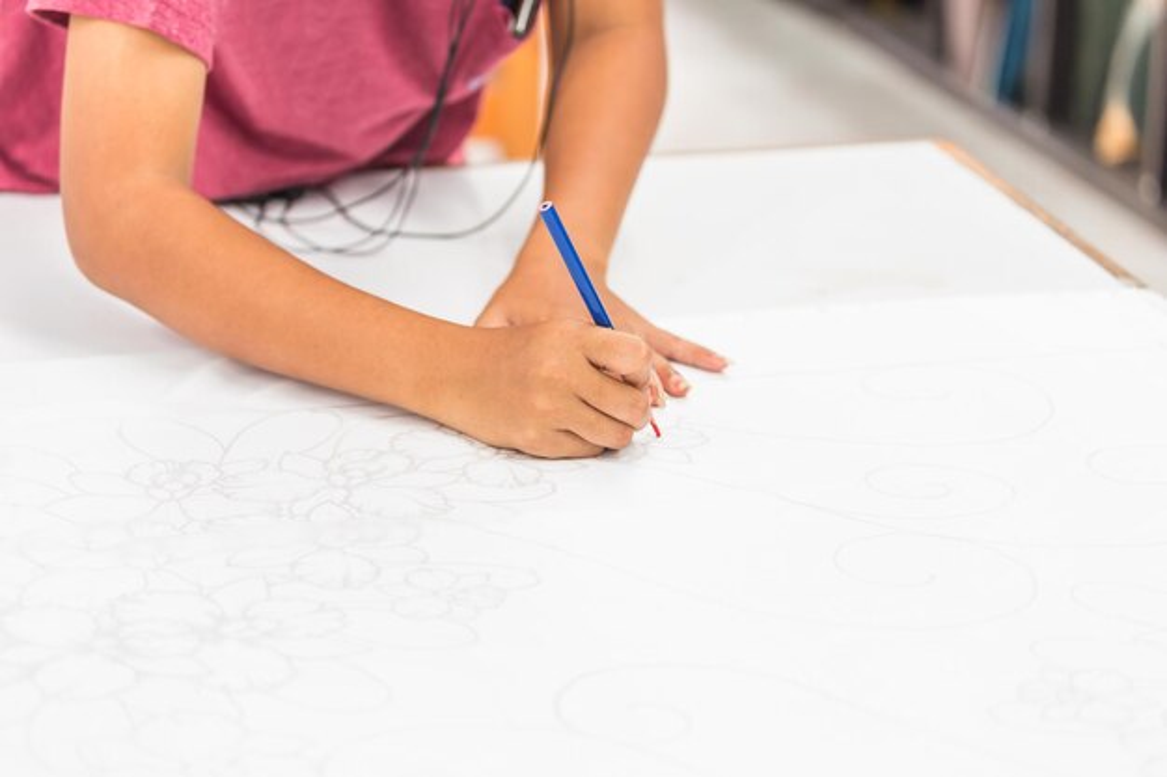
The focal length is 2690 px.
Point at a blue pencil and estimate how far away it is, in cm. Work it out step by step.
Pixel: (578, 272)
Edges: (543, 204), (659, 435)
Apparent size = √((659 − 543)² + (435 − 204)²) = 258 px
Physical size ≈ 15.0 cm
Distance = focal length × physical size / apparent size = 2690 × 15.0 / 258 = 156.4 cm
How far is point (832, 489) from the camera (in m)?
1.50
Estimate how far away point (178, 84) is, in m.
1.63
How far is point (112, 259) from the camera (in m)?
1.63
